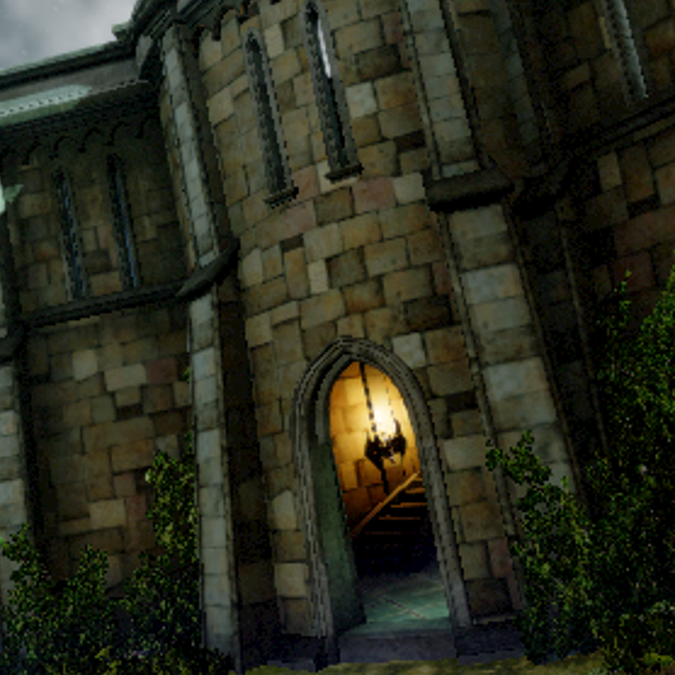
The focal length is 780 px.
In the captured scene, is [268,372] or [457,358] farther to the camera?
[268,372]

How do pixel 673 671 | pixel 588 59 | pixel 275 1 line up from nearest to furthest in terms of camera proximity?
1. pixel 673 671
2. pixel 588 59
3. pixel 275 1

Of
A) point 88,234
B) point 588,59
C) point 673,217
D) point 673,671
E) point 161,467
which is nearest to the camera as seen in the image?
point 673,671

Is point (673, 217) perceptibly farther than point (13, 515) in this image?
No

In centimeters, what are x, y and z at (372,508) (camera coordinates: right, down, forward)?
(79, 399, 1811)

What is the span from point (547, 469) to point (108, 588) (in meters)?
7.24

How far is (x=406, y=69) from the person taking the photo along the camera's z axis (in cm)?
1048

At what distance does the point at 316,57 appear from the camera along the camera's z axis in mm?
10831

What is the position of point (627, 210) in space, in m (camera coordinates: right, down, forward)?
(3.52, -1.55, 9.61)

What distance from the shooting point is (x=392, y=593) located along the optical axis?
13.5m

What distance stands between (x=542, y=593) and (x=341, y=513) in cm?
323

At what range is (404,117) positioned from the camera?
10421mm

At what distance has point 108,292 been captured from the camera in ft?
44.3

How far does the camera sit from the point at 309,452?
10392 mm

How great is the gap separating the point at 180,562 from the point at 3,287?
5.56 metres

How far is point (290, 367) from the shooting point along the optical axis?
10.7 meters

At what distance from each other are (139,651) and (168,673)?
1.74m

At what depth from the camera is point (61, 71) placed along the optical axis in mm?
13911

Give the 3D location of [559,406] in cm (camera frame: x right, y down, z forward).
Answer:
(250, 78, 887)

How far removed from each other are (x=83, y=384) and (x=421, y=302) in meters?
6.39

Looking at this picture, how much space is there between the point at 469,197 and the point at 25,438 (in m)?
8.23

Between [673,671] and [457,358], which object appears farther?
[457,358]

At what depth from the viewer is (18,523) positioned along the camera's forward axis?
40.2ft
